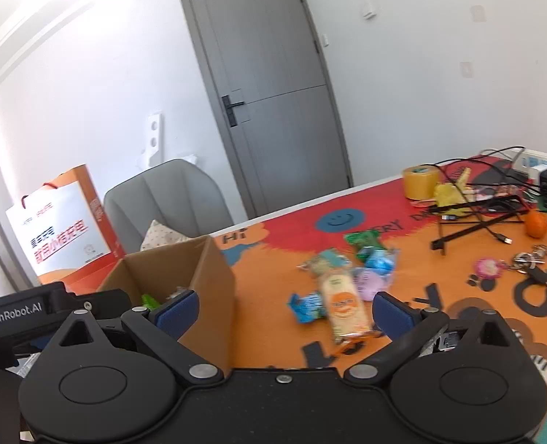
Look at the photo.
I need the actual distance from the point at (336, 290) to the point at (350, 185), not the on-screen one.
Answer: ~198.2 centimetres.
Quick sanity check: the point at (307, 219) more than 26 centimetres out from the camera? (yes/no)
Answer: Yes.
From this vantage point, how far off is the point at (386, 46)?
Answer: ~95.5 centimetres.
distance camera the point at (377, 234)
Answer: ~37.6 centimetres.
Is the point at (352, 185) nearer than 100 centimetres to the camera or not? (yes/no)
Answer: No.
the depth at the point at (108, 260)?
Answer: ~49.0 centimetres.
